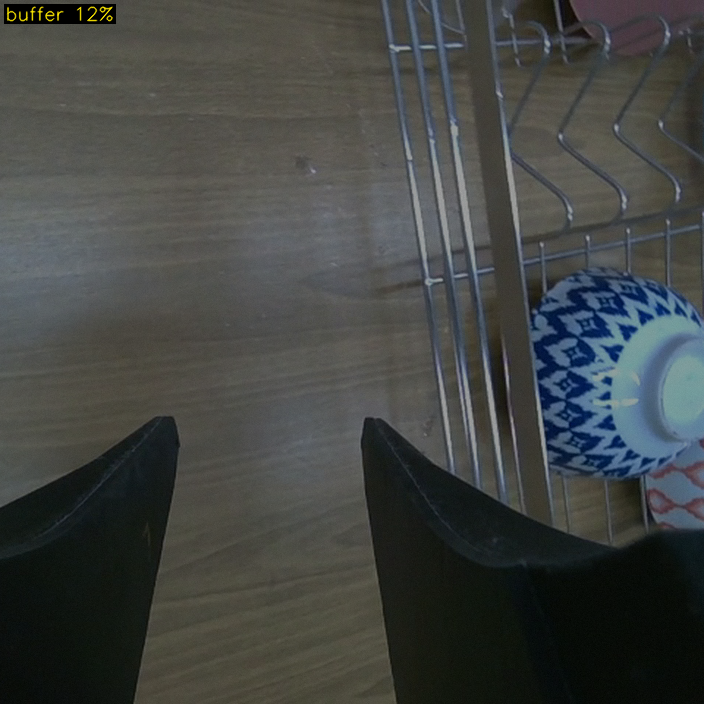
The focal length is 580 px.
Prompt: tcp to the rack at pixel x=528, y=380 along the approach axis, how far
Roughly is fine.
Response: Close to 4 cm.

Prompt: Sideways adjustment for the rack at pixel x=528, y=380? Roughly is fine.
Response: Just about 9 cm to the right.

